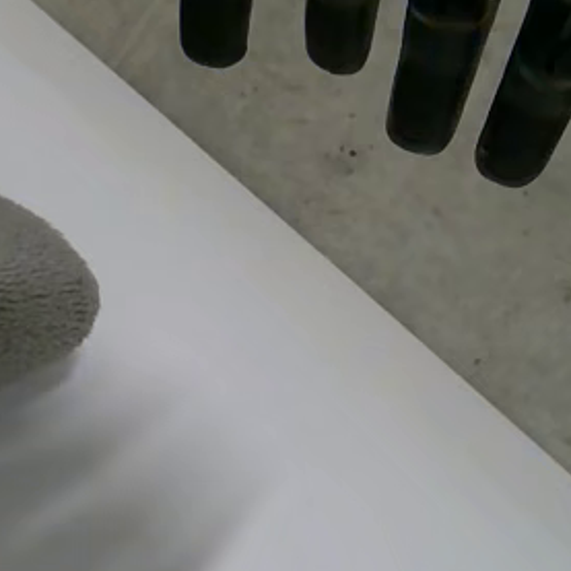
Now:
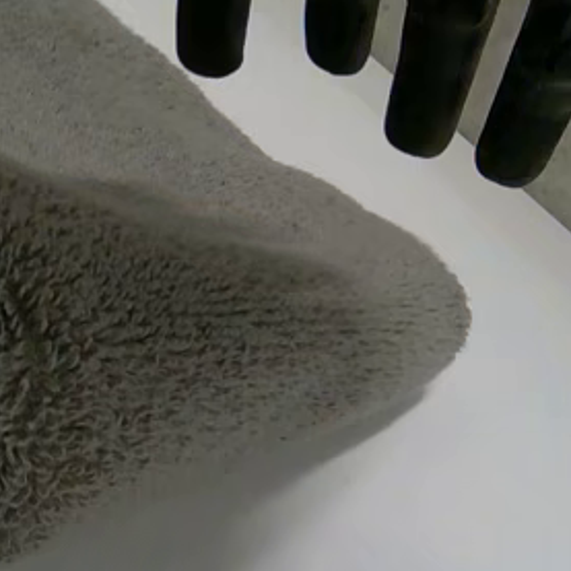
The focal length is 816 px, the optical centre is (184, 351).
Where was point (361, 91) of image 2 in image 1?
[62, 78]
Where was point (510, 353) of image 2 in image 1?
[179, 328]
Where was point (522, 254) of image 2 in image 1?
[216, 234]
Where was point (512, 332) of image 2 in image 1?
[186, 308]
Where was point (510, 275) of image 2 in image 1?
[197, 254]
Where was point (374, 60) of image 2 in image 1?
[84, 48]
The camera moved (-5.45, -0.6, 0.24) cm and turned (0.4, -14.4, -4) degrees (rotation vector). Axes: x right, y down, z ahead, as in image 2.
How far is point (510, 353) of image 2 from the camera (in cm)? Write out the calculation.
Match in image 1: (179, 328)
Lens distortion: small
Without the rotation = (179, 328) rotated by (-0.4, 14.4, 4) degrees = (389, 340)
Shift in x = 389 - 510 = -121 px
Pixels from centre = 389 - 184 = 205 px
Depth = (focal length * move right - pixels from centre * move ahead) / shift = (816 * (-5.45) - 205 * 0.24) / (-121) = (-4447.2 - 49.2) / (-121) = -4496.4 / (-121) = 37.2 cm
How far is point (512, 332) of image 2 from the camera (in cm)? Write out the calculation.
Match in image 1: (186, 308)
Lens distortion: small
Without the rotation = (186, 308) rotated by (-0.4, 14.4, 4) degrees = (398, 320)
Shift in x = 398 - 512 = -114 px
Pixels from centre = 398 - 184 = 214 px
Depth = (focal length * move right - pixels from centre * move ahead) / shift = (816 * (-5.45) - 214 * 0.24) / (-114) = (-4447.2 - 51.36) / (-114) = -4498.56 / (-114) = 39.5 cm
